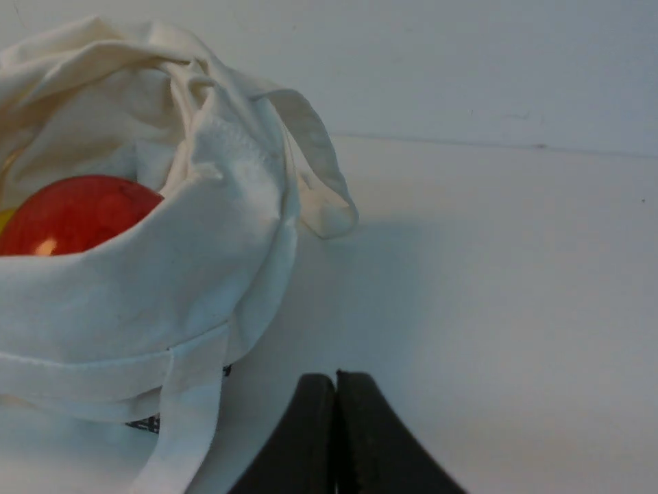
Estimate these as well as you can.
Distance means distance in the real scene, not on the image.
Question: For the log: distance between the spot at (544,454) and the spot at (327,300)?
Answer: The direct distance between the spot at (544,454) and the spot at (327,300) works out to 5.9 inches.

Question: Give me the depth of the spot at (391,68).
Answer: The estimated depth of the spot at (391,68) from the camera is 21.3 inches.

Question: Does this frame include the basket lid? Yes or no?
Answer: no

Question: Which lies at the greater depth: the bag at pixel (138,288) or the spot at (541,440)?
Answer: Comparing the bag at pixel (138,288) with the spot at (541,440), the object at greater depth is the spot at (541,440).

